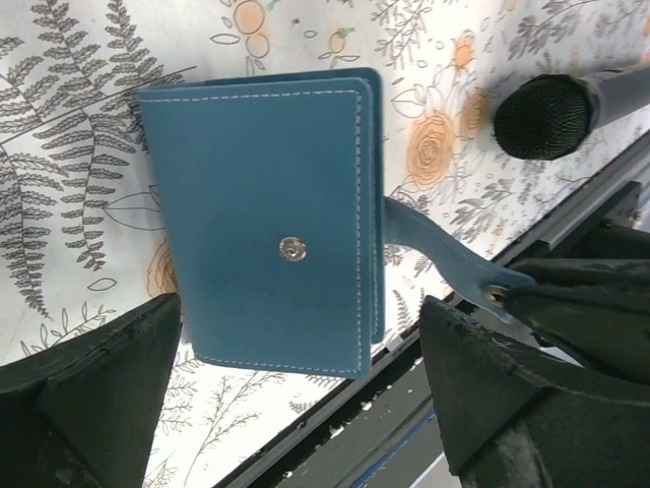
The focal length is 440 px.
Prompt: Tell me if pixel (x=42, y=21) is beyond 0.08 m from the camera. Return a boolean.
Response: true

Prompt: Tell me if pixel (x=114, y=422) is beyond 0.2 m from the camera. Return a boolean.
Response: false

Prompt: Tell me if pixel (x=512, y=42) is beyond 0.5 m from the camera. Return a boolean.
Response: false

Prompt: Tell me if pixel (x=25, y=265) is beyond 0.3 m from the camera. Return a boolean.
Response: false

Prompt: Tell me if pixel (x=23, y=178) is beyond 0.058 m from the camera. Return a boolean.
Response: true

